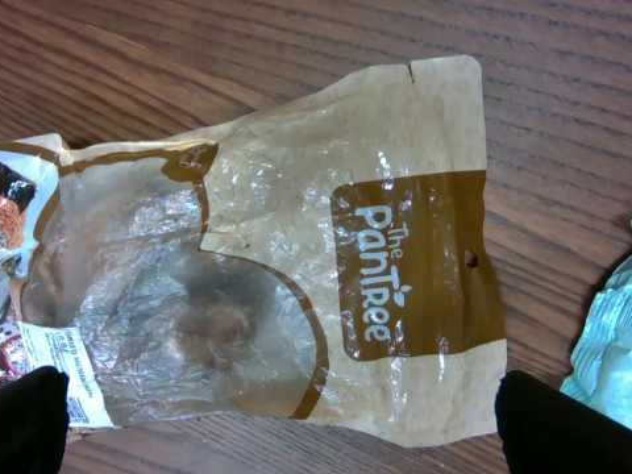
camera range to the surface at <535, 70>:
16.5 centimeters
camera range to the surface at <443, 206>:
15.9 centimeters
camera range to the surface at <115, 378>:
16.7 centimeters
camera range to the pouch at pixel <271, 265>:
16.3 centimeters
camera range to the surface at <420, 377>:
17.1 centimeters
camera range to the surface at <3, 182>:
16.6 centimeters
